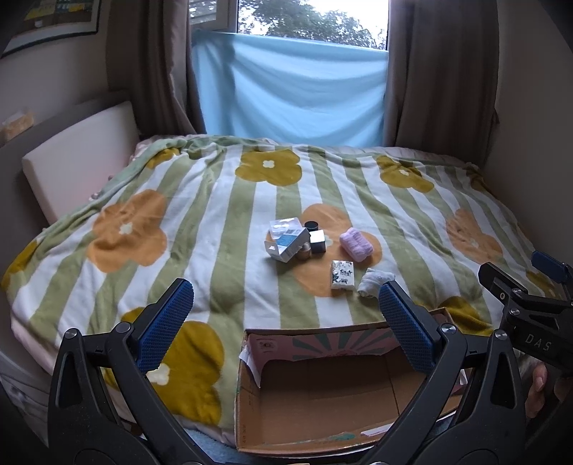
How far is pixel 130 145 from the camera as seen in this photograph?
0.826 m

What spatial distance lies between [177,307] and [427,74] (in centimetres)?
125.9

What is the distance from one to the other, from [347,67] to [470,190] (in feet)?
2.908

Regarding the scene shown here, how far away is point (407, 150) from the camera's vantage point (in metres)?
0.992

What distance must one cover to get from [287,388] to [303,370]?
41 millimetres

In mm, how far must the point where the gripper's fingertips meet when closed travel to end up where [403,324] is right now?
73

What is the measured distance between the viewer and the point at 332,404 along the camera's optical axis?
0.239 meters

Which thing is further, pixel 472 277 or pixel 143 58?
pixel 143 58

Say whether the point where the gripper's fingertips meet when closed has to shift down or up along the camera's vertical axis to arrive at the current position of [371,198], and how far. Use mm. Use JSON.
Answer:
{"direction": "up", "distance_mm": 98}

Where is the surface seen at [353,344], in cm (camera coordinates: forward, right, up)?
(28.5, 10.0, -19.1)

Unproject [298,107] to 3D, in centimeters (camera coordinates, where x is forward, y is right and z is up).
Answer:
(111.4, 6.1, 61.0)

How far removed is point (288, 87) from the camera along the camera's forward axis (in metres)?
1.044

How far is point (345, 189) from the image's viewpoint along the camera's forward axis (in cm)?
72.3

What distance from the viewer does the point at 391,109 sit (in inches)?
37.85

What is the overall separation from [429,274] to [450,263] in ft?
0.313

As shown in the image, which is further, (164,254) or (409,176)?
(409,176)

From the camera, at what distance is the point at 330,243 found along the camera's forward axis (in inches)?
20.73

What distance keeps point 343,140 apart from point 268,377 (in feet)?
4.029

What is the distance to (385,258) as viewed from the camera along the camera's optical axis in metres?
0.472

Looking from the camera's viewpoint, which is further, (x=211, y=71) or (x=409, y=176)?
(x=211, y=71)

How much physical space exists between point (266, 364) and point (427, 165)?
1.025 meters

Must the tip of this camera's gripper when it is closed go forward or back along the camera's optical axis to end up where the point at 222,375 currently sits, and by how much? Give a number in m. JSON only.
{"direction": "forward", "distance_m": 0.145}

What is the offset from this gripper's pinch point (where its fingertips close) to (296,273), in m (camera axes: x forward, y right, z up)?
(0.325, 0.020, -0.081)

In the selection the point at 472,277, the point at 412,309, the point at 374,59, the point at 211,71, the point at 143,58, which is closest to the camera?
the point at 412,309

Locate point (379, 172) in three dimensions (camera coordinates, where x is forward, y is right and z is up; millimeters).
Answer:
(809, 365, 181)

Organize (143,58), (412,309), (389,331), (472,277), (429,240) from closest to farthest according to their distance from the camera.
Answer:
(412,309), (389,331), (472,277), (429,240), (143,58)

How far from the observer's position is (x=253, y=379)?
0.239 metres
